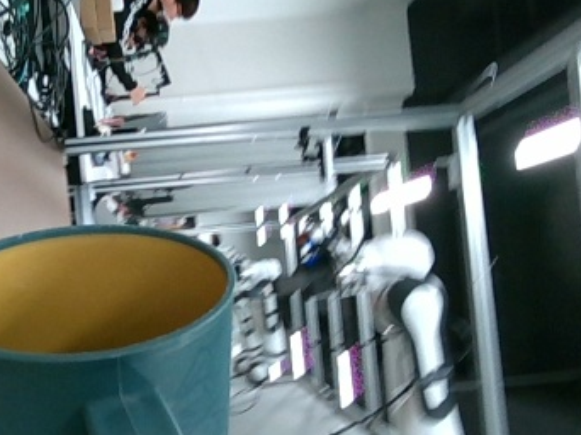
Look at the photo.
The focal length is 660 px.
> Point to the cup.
(77, 381)
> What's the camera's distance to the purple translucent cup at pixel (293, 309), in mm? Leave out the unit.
Not in view
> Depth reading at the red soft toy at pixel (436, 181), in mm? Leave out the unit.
No red soft toy visible
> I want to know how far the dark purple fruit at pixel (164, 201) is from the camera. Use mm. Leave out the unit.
Can't see any dark purple fruit
